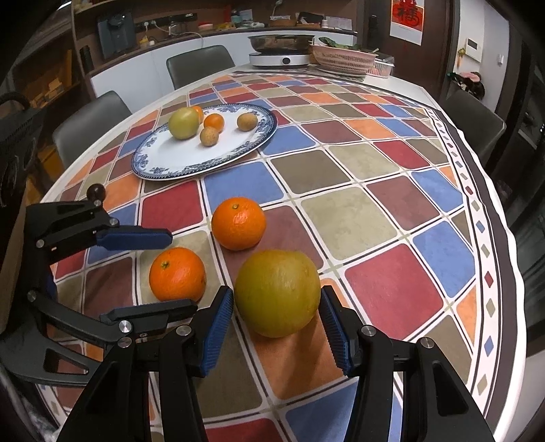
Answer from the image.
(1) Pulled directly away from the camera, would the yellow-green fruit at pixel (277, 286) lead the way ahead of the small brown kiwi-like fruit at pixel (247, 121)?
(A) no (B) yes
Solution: A
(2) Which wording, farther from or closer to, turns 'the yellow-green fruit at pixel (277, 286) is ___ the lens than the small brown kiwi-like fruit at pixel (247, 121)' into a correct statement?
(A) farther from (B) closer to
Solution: B
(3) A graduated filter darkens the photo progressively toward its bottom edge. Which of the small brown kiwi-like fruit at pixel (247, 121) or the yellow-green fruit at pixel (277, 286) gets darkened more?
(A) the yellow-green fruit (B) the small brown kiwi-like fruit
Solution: A
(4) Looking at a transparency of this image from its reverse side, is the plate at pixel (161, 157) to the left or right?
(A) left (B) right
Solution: B
